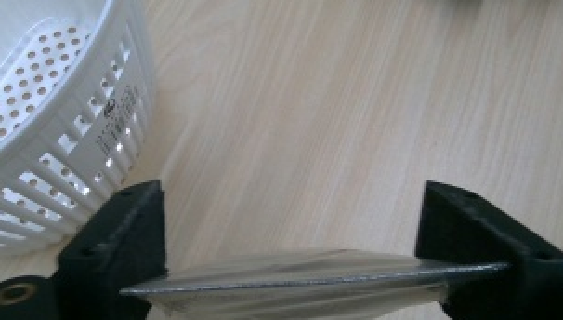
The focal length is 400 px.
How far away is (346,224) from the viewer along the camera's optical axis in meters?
0.215

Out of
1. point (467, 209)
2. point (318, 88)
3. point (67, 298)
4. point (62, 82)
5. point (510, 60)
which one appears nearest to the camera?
point (67, 298)

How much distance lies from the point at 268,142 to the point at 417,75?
0.338 feet

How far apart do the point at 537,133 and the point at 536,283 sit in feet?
0.705

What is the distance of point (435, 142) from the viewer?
0.784ft

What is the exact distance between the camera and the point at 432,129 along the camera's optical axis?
0.793ft

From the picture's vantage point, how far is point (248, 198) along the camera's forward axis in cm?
21.3

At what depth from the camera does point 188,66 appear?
0.237 metres

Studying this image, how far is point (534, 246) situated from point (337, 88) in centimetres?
18.1

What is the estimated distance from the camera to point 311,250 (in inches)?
8.05

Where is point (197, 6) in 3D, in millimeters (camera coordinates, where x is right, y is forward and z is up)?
(-53, 253, 96)

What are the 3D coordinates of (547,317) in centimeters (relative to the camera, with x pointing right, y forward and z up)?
(4.6, 7.1, -2.7)

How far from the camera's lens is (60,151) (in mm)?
130

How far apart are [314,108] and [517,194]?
4.86 inches

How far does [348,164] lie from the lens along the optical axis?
0.227 metres

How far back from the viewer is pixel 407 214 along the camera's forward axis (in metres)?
0.221

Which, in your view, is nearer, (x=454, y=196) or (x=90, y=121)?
(x=454, y=196)

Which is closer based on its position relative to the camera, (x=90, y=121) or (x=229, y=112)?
(x=90, y=121)

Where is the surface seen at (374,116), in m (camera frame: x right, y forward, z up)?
(0.054, 0.240, 0.025)

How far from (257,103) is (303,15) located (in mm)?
70

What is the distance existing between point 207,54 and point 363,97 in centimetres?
9.6

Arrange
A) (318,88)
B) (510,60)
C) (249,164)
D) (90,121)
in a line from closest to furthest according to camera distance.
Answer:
(90,121) → (249,164) → (318,88) → (510,60)

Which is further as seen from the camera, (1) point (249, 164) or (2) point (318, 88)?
(2) point (318, 88)
